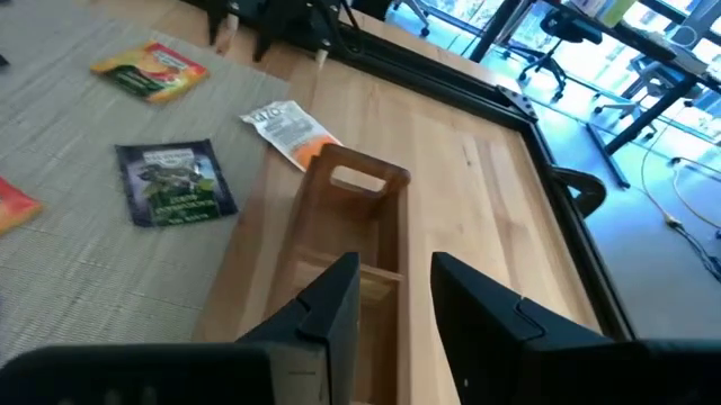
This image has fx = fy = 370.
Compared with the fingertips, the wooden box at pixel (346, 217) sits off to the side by 1.1 in left.
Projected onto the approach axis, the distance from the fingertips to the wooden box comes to 7.0 in.
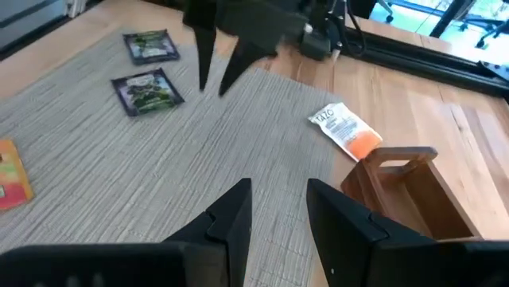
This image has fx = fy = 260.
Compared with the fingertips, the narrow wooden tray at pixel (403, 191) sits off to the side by 5.7 in right.
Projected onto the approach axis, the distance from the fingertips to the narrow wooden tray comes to 5.8 in.
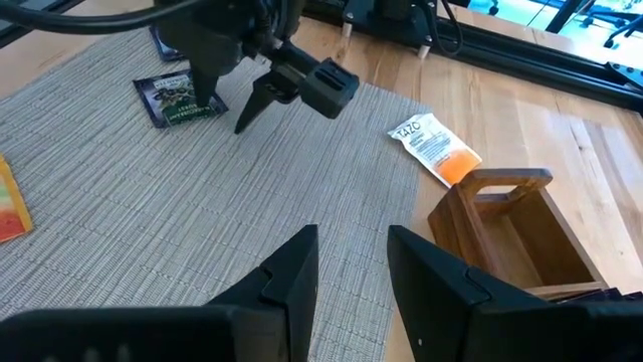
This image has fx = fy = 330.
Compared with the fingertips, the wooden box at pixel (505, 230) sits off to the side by 5.5 in right.
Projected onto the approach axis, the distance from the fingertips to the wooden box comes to 5.8 in.
